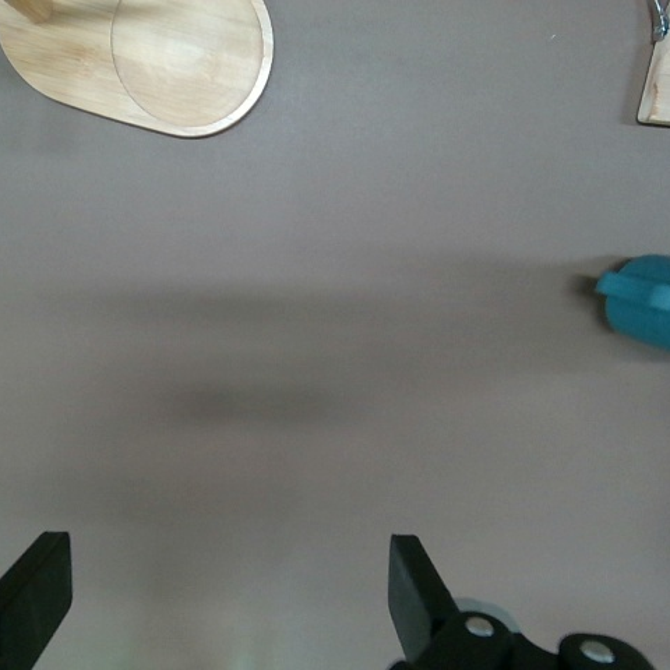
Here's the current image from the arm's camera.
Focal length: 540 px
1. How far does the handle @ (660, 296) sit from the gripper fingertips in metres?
0.417 metres
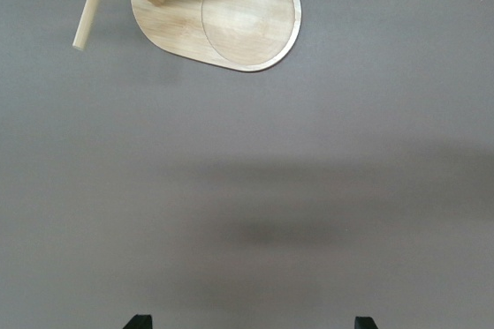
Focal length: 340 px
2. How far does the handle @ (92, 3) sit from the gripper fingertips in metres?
0.317 metres
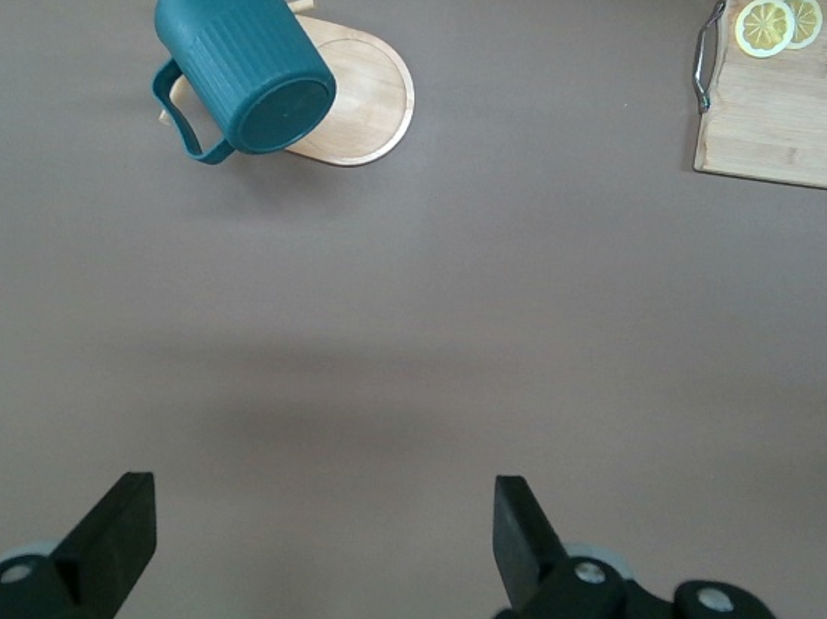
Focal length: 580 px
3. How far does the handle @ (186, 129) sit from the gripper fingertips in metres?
0.290 metres
